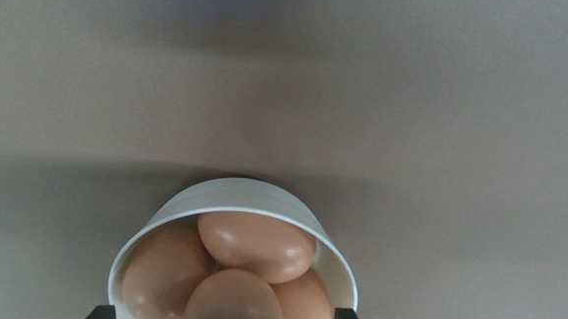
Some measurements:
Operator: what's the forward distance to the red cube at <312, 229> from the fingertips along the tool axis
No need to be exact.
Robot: Can't see any red cube
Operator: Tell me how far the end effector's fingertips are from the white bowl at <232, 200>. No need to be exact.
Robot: About 51 mm
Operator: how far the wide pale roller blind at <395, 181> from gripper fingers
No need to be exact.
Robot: Not in view
